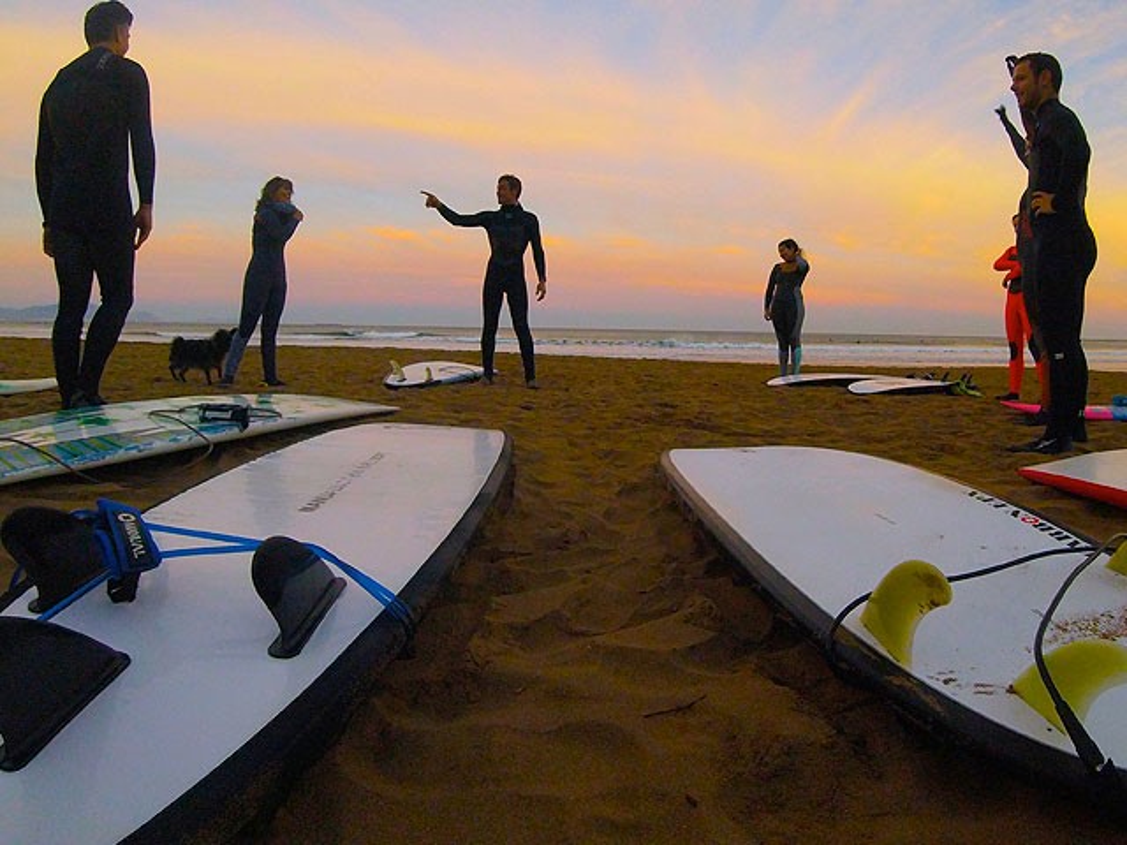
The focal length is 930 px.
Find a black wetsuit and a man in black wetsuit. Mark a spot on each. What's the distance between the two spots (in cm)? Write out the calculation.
Black wetsuit: pixel (92, 203), depth ≈ 463.4 cm
Man in black wetsuit: pixel (1057, 243), depth ≈ 462.6 cm
Gap in the image plane ≈ 479.7 cm
Depth gap = 463.4 - 462.6 = 0.8 cm
Total distance = sqrt(gap in the image plane^2 + depth gap^2) = sqrt(479.7^2 + 0.8^2) = 479.7 cm
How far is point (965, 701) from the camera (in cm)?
233.1
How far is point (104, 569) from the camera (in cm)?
251.8
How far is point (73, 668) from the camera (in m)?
2.250
